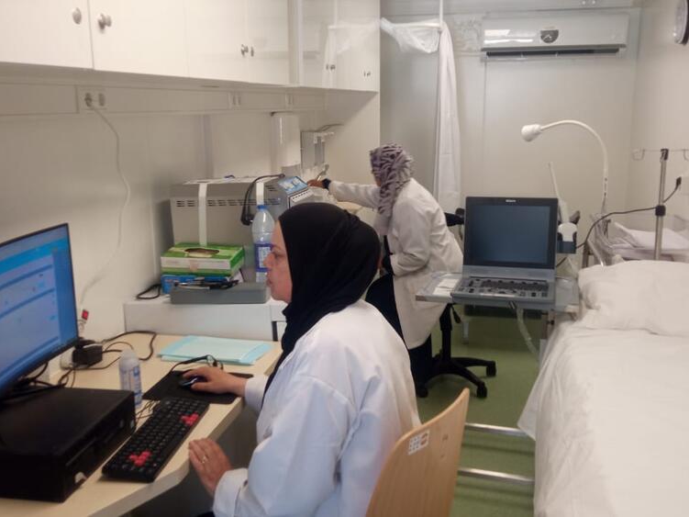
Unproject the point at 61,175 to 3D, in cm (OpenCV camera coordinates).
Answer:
(-81, -24, 188)

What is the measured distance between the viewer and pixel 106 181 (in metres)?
2.09

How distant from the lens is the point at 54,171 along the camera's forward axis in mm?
1849

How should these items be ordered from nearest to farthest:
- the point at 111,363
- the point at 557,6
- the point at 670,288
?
the point at 111,363, the point at 670,288, the point at 557,6

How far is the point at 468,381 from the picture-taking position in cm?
356

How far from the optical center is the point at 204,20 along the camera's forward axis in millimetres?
1799

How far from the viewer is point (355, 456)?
1.30 m

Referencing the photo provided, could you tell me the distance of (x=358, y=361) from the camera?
1.31 meters

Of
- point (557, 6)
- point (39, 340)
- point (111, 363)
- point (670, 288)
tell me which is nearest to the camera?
point (39, 340)

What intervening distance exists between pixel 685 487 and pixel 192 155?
6.83 ft

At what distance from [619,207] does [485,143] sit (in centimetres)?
108

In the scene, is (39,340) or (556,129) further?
(556,129)

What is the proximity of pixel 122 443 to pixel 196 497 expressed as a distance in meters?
0.80

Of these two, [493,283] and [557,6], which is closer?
[493,283]

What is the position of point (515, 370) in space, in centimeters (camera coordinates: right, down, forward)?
(99, 65, 374)

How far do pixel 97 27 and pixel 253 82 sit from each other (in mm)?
909

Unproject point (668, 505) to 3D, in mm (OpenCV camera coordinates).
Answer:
(650, 495, 1291)

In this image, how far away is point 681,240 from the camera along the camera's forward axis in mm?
2748

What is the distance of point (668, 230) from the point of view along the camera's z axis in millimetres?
2970

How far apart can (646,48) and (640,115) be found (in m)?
0.44

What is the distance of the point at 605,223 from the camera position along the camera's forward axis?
3.20 m

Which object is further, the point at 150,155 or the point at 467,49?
the point at 467,49

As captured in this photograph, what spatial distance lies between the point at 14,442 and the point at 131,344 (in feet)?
2.67
